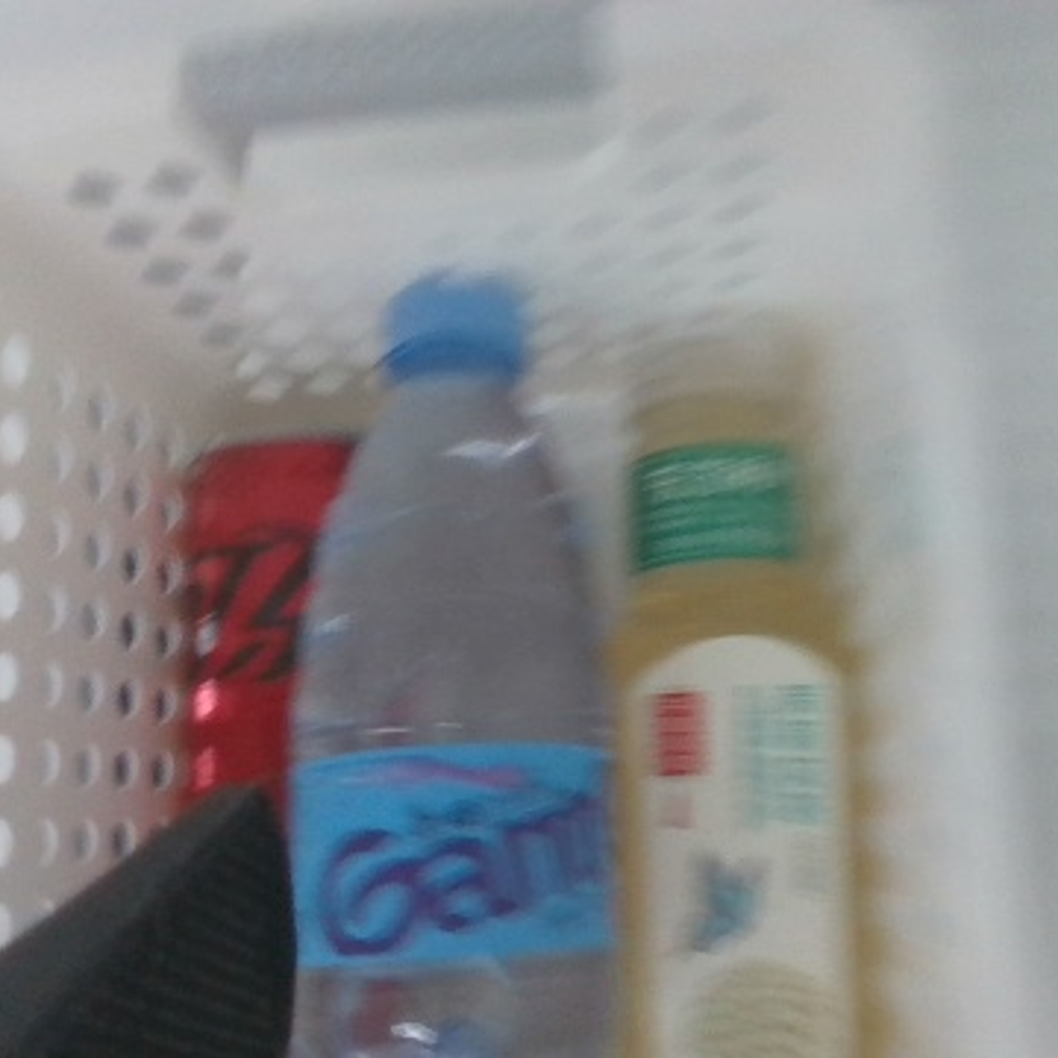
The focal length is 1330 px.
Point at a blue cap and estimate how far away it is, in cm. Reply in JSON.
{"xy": [456, 321], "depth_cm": 27.2}
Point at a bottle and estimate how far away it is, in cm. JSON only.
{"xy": [451, 721], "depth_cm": 24.1}
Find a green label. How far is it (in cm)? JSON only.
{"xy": [712, 489], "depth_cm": 28.1}
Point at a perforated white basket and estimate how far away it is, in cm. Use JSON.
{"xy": [142, 245], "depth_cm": 27.0}
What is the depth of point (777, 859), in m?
0.255
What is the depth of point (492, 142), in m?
0.243
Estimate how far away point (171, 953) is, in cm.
9.3
